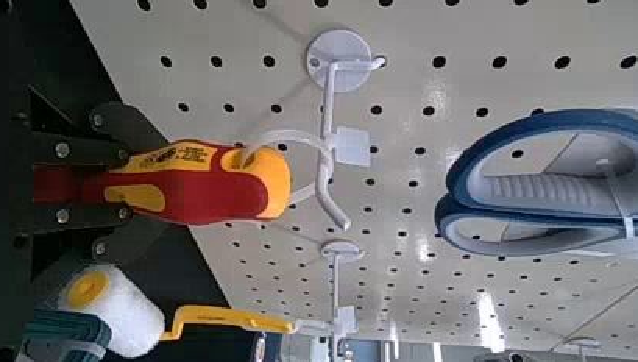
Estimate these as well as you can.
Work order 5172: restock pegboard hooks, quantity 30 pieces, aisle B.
Prompt: So how far away from us is the point at <364, 262> in this picture?
Response: 12.1 in.

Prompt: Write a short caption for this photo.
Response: Tools hanging on a pegboard display

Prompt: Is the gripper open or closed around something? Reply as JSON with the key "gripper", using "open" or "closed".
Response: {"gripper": "closed"}

Prompt: More than 7.8 in between the camera and the white hook near <326, 145>?
Response: No.

Prompt: how far past the point at <518, 16> is the point at <230, 234>, depth-wise
Response: 5.7 in.

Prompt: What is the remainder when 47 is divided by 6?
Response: The remainder is 5.

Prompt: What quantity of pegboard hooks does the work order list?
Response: 30 pieces

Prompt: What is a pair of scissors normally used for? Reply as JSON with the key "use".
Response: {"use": "cutting things such as paper or fabric"}

